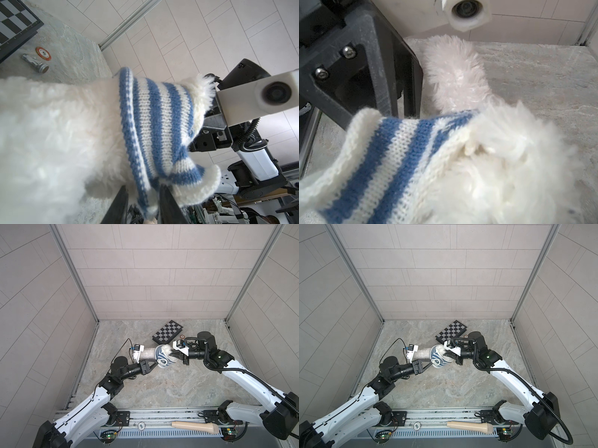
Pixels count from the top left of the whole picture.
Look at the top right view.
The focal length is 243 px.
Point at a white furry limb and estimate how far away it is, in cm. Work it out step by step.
Pixel: (454, 67)
Opposite edges: (428, 81), (483, 64)
Span in the image = √((483 - 428)² + (81 - 64)²) = 58 px
Physical span ≈ 4.1 cm
Depth = focal length · physical span / span in the image = 243 · 4.1 / 58 = 17.2 cm
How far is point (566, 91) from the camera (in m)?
0.606
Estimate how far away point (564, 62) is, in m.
0.690
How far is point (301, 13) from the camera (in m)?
0.143
